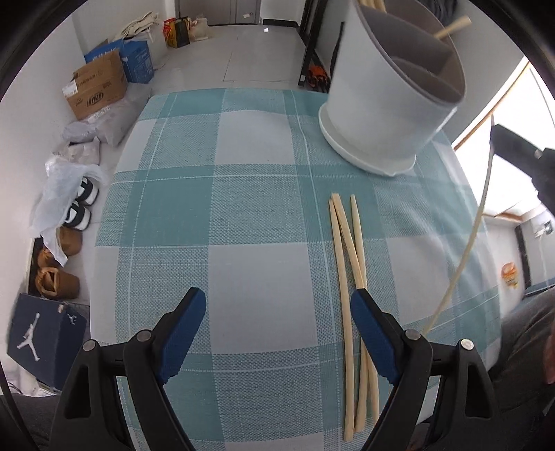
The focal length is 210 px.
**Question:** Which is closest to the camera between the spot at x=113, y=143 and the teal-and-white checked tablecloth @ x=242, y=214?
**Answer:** the teal-and-white checked tablecloth @ x=242, y=214

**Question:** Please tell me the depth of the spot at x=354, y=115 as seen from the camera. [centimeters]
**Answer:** 14.2 centimeters

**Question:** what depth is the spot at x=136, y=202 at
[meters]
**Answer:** 0.146 meters

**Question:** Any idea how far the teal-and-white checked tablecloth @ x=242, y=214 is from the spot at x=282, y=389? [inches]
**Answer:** 5.0 inches

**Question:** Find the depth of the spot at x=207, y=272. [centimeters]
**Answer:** 13.8 centimeters

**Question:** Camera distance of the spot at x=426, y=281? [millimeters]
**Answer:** 155 millimeters

